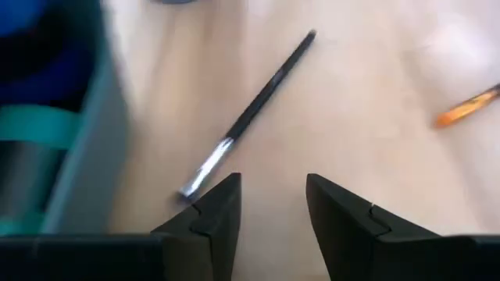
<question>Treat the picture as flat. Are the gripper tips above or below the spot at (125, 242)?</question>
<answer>above</answer>
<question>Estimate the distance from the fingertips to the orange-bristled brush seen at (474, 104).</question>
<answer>roughly 12.2cm</answer>
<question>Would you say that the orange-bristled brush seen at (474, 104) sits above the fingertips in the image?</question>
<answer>yes</answer>
